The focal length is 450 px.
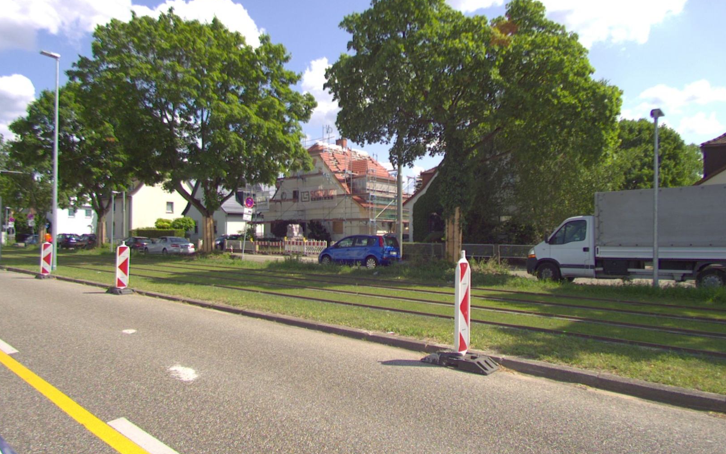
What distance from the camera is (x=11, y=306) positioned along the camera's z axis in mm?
8739

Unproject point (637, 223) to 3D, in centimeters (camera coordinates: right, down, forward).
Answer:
(771, -10, 1289)

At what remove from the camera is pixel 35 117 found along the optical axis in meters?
33.7

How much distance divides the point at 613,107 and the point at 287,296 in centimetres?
1096

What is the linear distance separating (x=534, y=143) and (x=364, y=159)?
1281 inches

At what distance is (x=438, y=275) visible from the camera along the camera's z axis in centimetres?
1487

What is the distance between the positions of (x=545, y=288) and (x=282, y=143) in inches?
654

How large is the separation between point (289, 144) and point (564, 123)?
1543 cm

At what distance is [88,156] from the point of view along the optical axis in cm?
3596

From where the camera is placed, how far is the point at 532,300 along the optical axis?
10696 mm

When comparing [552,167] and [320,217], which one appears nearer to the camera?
[552,167]

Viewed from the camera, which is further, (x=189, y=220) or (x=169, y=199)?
(x=169, y=199)

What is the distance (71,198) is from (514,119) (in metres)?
48.5

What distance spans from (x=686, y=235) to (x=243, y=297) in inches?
457

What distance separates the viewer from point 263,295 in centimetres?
1131

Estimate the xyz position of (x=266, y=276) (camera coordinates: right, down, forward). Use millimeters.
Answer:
(-3702, 1821, 16962)

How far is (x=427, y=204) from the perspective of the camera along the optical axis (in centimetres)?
3289

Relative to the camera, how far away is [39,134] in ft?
113

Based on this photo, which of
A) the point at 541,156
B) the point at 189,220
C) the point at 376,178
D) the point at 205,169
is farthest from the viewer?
the point at 189,220

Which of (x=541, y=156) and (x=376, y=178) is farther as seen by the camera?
(x=376, y=178)

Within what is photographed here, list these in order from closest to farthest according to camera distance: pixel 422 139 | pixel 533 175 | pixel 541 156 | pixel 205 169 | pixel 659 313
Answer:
pixel 659 313 → pixel 541 156 → pixel 422 139 → pixel 533 175 → pixel 205 169

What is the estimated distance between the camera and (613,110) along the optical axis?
1352cm

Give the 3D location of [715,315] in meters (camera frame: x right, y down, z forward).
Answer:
(6.62, 1.62, 8.70)
